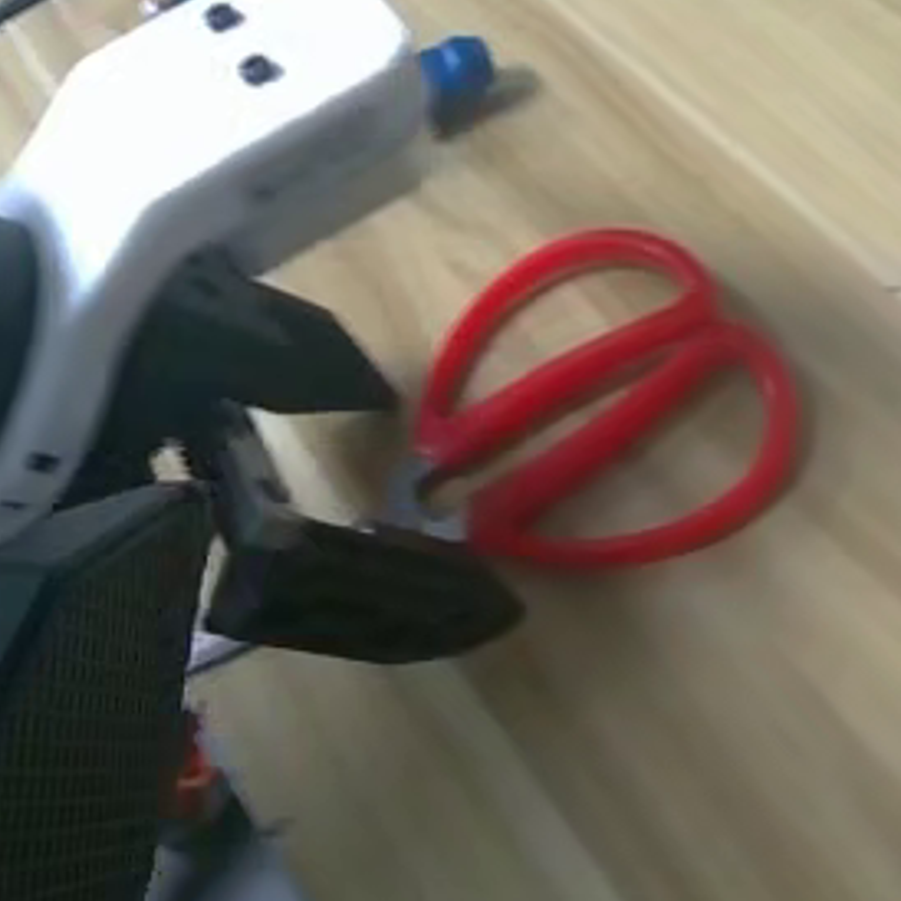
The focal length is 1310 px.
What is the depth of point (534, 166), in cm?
35.8
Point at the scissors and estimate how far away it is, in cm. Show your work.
Pixel: (669, 350)
Endpoints: (439, 351), (795, 469)
Size in the image = sqrt((795 - 439)**2 + (469 - 351)**2) = 375 px
Real size ~ 9.2 cm
Depth = focal length * real size / size in the image = 1310 * 9.2 / 375 = 32.1 cm
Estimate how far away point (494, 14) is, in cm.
39.8
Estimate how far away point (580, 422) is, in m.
0.310
